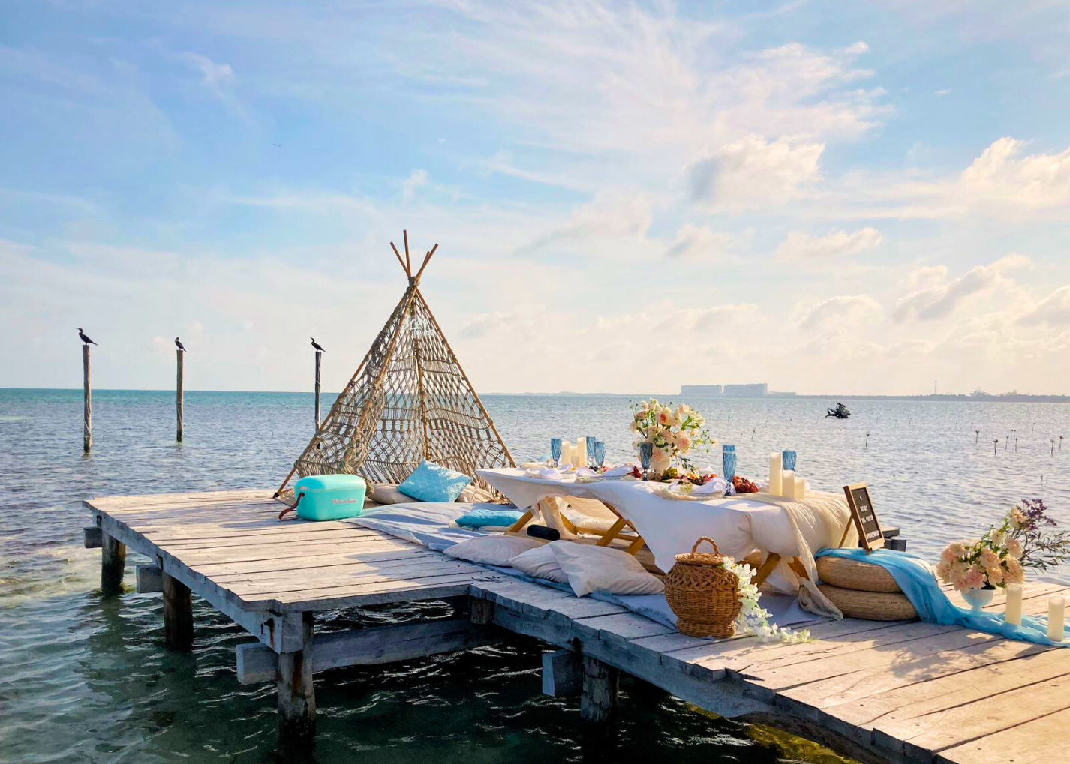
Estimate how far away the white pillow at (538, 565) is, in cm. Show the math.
Edge pixels: (510, 559), (568, 581)
True size ≈ 35.2 cm
Size in the image = √((568 − 510)² + (581 − 559)²) = 62 px
Focal length ≈ 830 px
Distance from the camera = focal length × true size / size in the image = 830 × 35.2 / 62 = 471.2 cm
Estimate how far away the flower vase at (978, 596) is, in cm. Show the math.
Edge pixels: (962, 595), (993, 595)
True size ≈ 15.6 cm
Size in the image = 993 − 962 = 31 px
Distance from the camera = focal length × true size / size in the image = 830 × 15.6 / 31 = 417.7 cm
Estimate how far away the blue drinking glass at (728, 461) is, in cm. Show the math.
Edge pixels: (729, 444), (729, 483)
True size ≈ 21.5 cm
Size in the image = 483 − 444 = 39 px
Distance from the camera = focal length × true size / size in the image = 830 × 21.5 / 39 = 457.6 cm
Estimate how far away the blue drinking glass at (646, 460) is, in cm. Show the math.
Edge pixels: (645, 441), (645, 479)
True size ≈ 22.6 cm
Size in the image = 479 − 441 = 38 px
Distance from the camera = focal length × true size / size in the image = 830 × 22.6 / 38 = 493.6 cm
